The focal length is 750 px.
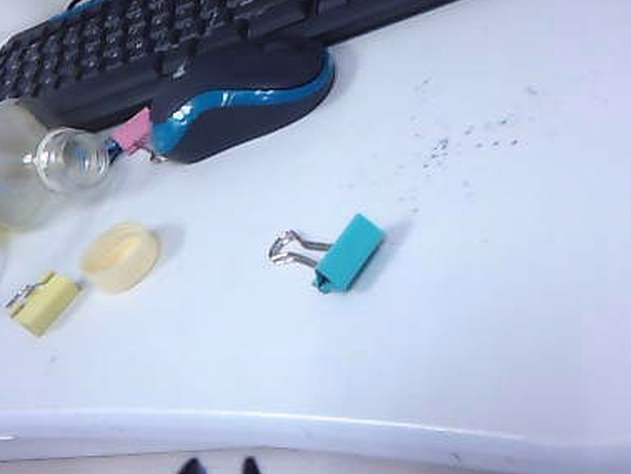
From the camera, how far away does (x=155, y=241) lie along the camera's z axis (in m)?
0.33

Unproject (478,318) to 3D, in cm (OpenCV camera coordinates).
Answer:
(4.6, 2.3, 22.0)

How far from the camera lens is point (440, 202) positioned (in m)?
0.26

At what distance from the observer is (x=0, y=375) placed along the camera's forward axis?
1.042ft

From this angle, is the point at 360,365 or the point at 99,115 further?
the point at 99,115

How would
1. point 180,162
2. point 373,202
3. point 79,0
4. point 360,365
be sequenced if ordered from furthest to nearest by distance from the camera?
1. point 79,0
2. point 180,162
3. point 373,202
4. point 360,365

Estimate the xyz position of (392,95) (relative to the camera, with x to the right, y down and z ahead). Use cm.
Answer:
(3.3, -6.1, 32.5)

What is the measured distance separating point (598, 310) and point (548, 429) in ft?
0.12

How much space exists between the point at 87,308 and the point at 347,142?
13.0 cm

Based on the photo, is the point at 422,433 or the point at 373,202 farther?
the point at 373,202

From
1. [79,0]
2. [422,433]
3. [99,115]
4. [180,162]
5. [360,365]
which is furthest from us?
[79,0]

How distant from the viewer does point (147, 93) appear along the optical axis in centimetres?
42.2

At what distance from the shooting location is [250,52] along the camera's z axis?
13.90 inches

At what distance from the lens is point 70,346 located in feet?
1.01

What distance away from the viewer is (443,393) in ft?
0.69

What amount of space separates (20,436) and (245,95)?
16.8cm

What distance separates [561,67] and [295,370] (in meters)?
0.15

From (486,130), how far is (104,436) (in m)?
0.18

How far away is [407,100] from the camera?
1.037 feet

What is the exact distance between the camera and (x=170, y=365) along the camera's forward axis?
27.0 cm

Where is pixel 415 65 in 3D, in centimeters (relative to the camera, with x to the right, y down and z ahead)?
(4.5, -7.6, 33.3)

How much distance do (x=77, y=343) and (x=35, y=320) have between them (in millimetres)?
26

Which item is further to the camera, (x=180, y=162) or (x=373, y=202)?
(x=180, y=162)
